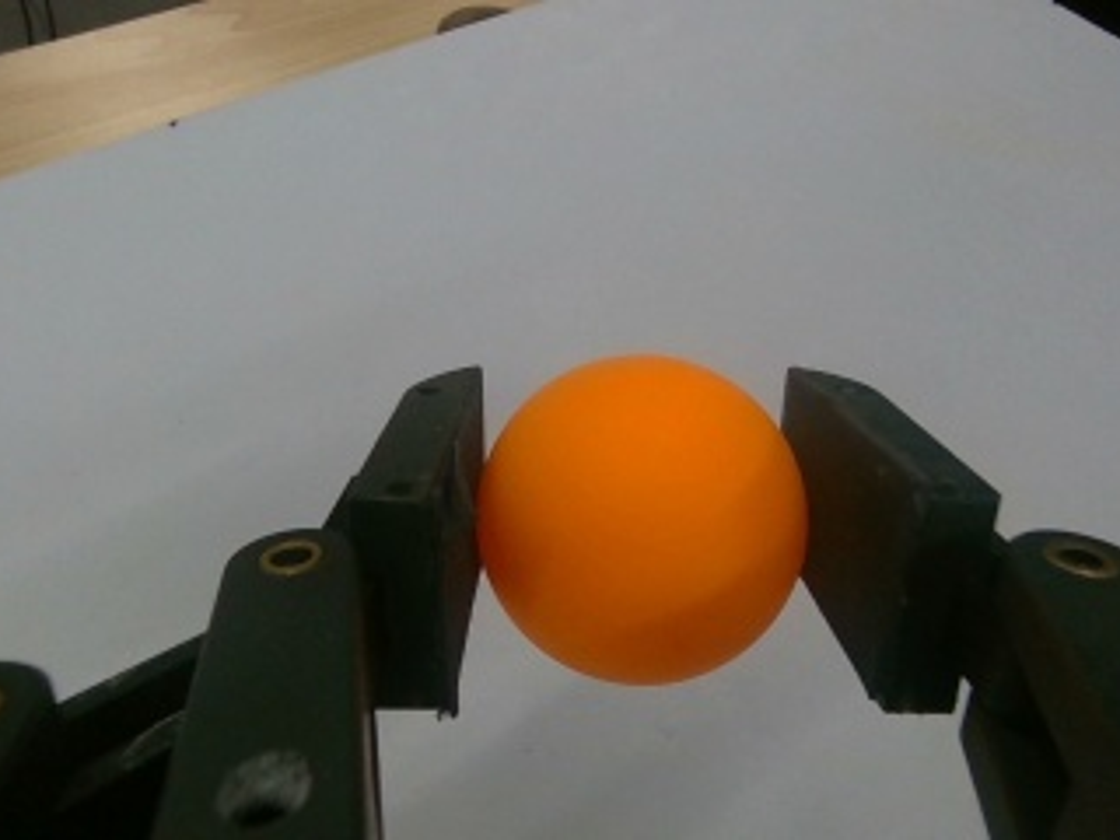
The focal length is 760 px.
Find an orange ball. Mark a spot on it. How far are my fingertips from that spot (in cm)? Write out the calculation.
Where the fingertips would meet: pixel (624, 434), depth ≈ 11.2 cm
Orange ball: pixel (642, 484), depth ≈ 8.7 cm
Forward = object depth - fingertip depth = 8.7 - 11.2 = -2.5 cm
Right of the fingertips ≈ 0.0 cm
Down from the fingertips ≈ 0.5 cm
Distance = √(forward² + right² + down²) = √((-2.5)² + 0.0² + 0.5²) = 2.5 cm
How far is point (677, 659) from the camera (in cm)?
9.0
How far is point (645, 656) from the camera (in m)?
0.089
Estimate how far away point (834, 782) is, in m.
0.168
